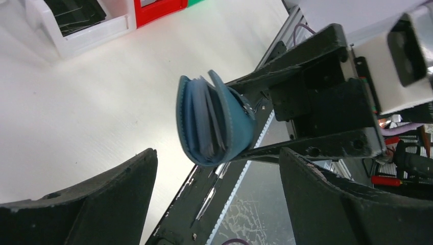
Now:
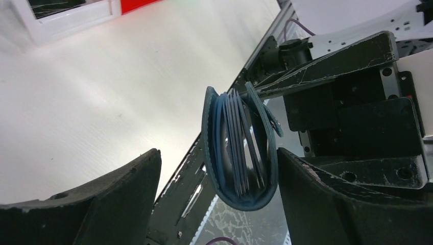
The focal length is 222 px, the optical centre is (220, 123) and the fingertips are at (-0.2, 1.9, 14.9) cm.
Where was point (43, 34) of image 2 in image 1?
[68, 49]
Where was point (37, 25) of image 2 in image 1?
[64, 42]
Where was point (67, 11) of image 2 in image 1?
[89, 28]
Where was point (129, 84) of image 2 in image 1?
[145, 92]
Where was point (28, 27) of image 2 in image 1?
[56, 44]
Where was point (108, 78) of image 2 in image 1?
[125, 87]
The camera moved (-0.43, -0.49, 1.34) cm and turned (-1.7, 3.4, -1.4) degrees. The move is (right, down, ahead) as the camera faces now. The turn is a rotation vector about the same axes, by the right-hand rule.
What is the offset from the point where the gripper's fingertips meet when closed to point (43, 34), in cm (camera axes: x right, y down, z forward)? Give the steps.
In image 1: (68, 49)
Lens distortion: small
With the camera's turn undone = (68, 49) rotated by (1.7, -3.4, 1.4) degrees = (48, 34)
Shift in x = 48 - 43 = 5 px, too small to triangulate
Depth by eye ≈ 25.6 cm
Right of the camera ≈ -20.7 cm
Down from the camera ≈ -10.4 cm
From the fingertips = (right, down, depth) - fingertips = (-20.7, -10.4, 25.6) - (-0.2, 1.9, 14.9) = (-20.5, -12.3, 10.7) cm
Between the fingers? no
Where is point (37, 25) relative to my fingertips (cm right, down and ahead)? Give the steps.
In image 1: (64, 42)
Lens distortion: small
With the camera's turn undone = (64, 42) rotated by (1.7, -3.4, 1.4) degrees = (44, 26)
Shift in x = 44 - 37 = 7 px, too small to triangulate
Depth by eye ≈ 24.5 cm
Right of the camera ≈ -20.4 cm
Down from the camera ≈ -10.9 cm
From the fingertips = (right, down, depth) - fingertips = (-20.4, -10.9, 24.5) - (-0.2, 1.9, 14.9) = (-20.2, -12.8, 9.6) cm
Between the fingers? no
